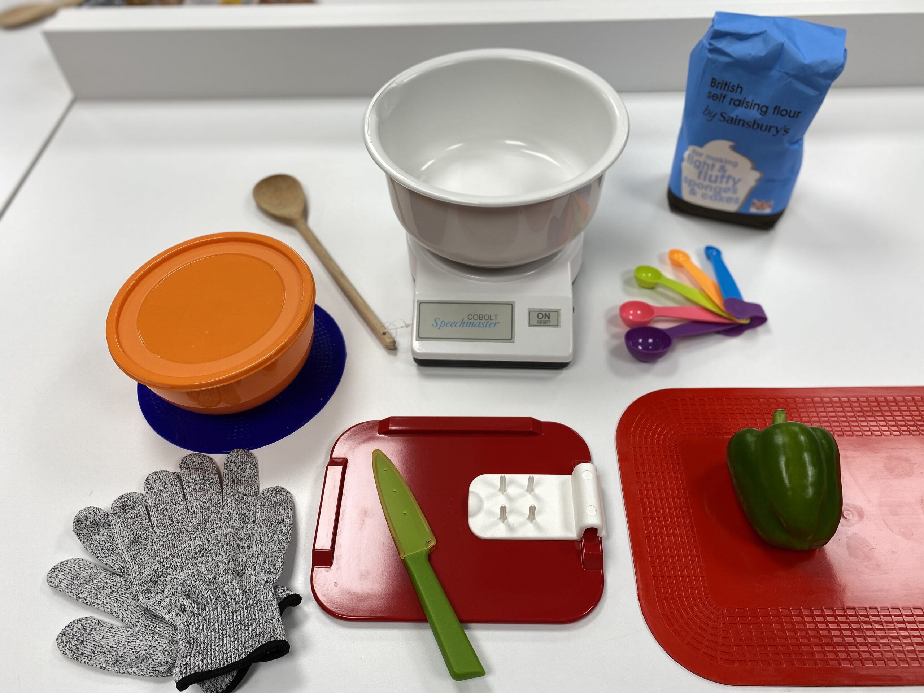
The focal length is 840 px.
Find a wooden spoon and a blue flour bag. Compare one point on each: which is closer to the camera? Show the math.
Wooden spoon: at (294, 214), depth ≈ 87.6 cm
Blue flour bag: at (750, 114), depth ≈ 75.8 cm
Compare the depths: 75.8 < 87.6
Closer: blue flour bag
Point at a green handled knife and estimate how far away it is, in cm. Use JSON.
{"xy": [421, 568], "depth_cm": 63.0}
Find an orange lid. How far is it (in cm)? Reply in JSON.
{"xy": [210, 310], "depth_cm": 70.0}
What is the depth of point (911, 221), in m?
0.862
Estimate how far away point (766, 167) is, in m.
0.792
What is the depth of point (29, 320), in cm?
81.4
